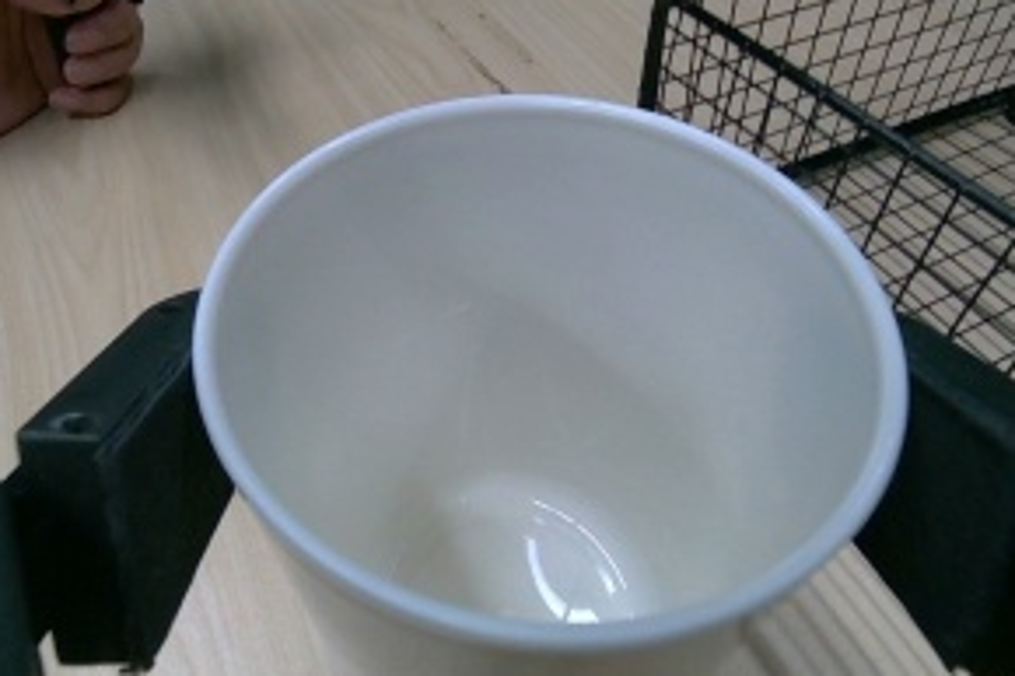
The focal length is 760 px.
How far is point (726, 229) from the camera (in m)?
0.085
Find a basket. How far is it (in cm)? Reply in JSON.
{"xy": [932, 64], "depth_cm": 35.6}
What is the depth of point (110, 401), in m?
0.065
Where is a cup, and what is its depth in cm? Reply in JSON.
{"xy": [544, 380], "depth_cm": 11.7}
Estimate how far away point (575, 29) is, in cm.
39.9
